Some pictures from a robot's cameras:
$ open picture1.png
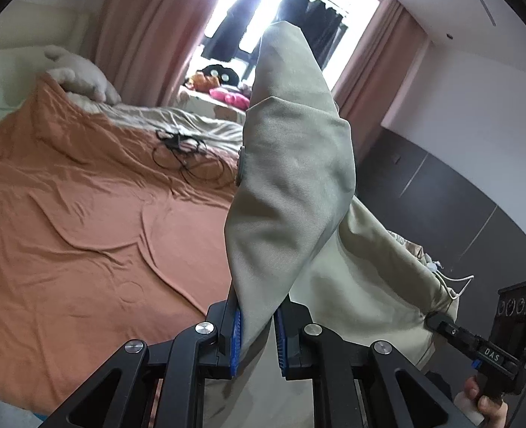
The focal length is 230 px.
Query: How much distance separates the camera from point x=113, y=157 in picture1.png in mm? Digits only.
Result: 698
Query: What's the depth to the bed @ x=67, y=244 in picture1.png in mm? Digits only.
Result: 376
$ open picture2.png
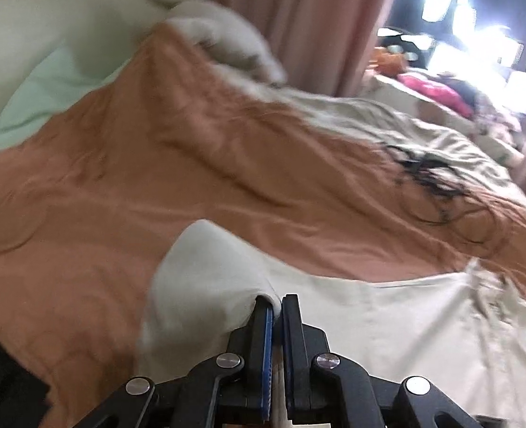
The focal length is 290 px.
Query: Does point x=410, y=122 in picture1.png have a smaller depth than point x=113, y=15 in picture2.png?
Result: No.
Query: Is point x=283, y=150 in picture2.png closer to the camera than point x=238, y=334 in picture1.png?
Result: No.
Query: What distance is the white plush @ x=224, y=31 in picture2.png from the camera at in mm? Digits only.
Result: 669
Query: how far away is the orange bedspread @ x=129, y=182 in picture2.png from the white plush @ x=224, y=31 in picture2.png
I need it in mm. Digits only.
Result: 482
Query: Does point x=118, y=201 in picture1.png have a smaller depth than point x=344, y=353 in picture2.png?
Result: No.
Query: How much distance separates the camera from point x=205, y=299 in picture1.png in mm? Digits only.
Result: 464
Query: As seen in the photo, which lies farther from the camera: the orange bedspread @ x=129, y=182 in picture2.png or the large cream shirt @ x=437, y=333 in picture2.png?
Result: orange bedspread
